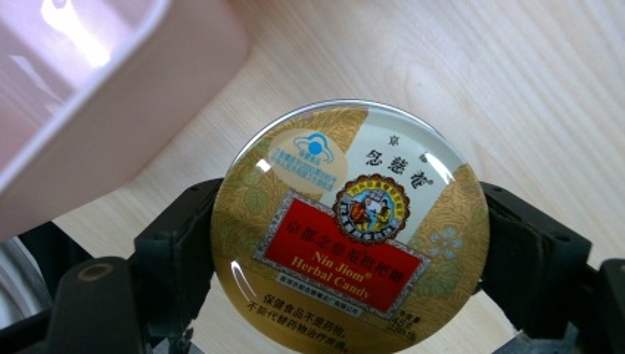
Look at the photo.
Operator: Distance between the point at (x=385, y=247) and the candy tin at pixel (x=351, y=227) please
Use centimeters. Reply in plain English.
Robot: The distance from the point at (x=385, y=247) to the candy tin at pixel (x=351, y=227) is 0.9 centimetres.
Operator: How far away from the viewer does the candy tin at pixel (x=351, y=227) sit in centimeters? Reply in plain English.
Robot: Measured from the camera, the candy tin at pixel (x=351, y=227) is 6.9 centimetres away.
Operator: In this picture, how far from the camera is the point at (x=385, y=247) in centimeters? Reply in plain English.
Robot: Looking through the camera, the point at (x=385, y=247) is about 6.9 centimetres away.
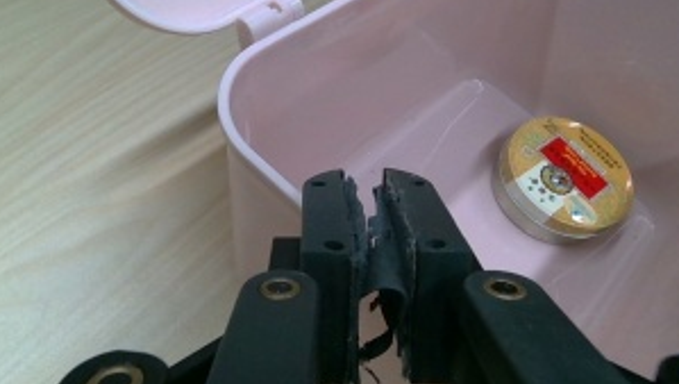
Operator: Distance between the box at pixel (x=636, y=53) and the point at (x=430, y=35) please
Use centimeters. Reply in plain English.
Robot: The distance from the box at pixel (x=636, y=53) to the point at (x=430, y=35) is 10.9 centimetres.
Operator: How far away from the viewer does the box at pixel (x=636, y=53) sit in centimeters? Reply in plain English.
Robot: Measured from the camera, the box at pixel (x=636, y=53) is 24.7 centimetres away.
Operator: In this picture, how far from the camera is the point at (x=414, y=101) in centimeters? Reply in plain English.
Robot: Looking through the camera, the point at (x=414, y=101) is about 28.1 centimetres away.
